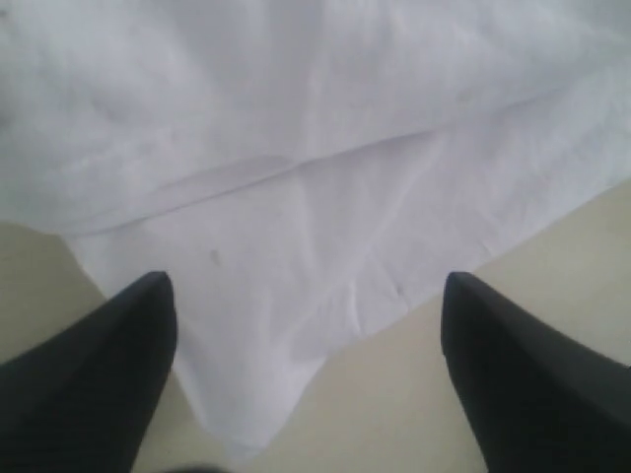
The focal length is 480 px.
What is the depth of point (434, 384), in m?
0.258
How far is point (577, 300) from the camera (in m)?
0.282
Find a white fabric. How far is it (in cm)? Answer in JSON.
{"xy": [308, 158], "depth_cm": 18.7}
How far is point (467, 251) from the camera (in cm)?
23.5
